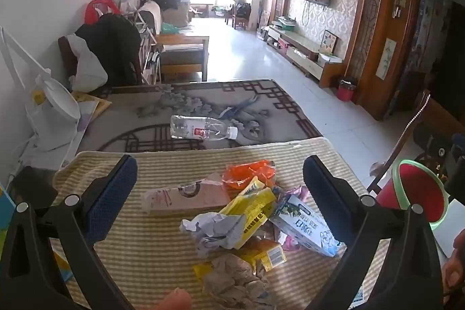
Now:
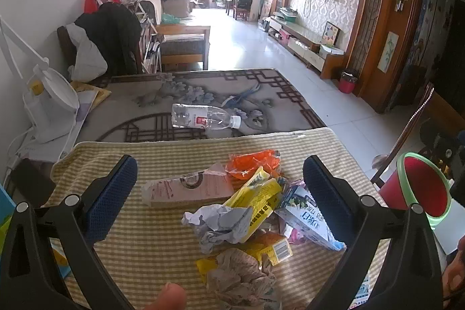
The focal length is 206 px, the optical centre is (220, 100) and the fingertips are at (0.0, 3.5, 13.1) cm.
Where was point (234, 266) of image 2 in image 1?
[229, 270]
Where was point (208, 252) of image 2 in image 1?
[204, 257]
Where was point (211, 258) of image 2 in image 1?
[208, 263]
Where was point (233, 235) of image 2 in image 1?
[228, 241]
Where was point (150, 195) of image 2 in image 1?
[149, 203]
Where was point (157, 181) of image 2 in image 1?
[156, 190]
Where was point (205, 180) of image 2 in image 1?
[202, 189]
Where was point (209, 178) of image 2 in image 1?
[206, 187]
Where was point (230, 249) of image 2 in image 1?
[225, 254]
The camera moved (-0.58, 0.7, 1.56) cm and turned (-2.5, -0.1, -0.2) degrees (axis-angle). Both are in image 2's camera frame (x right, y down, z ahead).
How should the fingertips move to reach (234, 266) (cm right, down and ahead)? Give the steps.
In image 1: (229, 270)
Lens distortion: too large to triangulate
Depth by eye ≈ 18.0 cm
Right of the camera ≈ 1.6 cm
Down from the camera ≈ 19.1 cm
From the fingertips = (right, down, depth) - fingertips = (1.6, 19.1, 18.0) - (0.0, 3.5, 13.1) = (1.6, 15.6, 4.9) cm
Would the fingertips close on that exact spot? no
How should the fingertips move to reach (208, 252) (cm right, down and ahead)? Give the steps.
In image 1: (204, 257)
Lens distortion: too large to triangulate
Depth by eye ≈ 20.1 cm
Right of the camera ≈ -1.5 cm
Down from the camera ≈ 18.5 cm
From the fingertips = (right, down, depth) - fingertips = (-1.5, 18.5, 20.1) - (0.0, 3.5, 13.1) = (-1.5, 15.0, 7.0) cm
Would the fingertips close on that exact spot? no
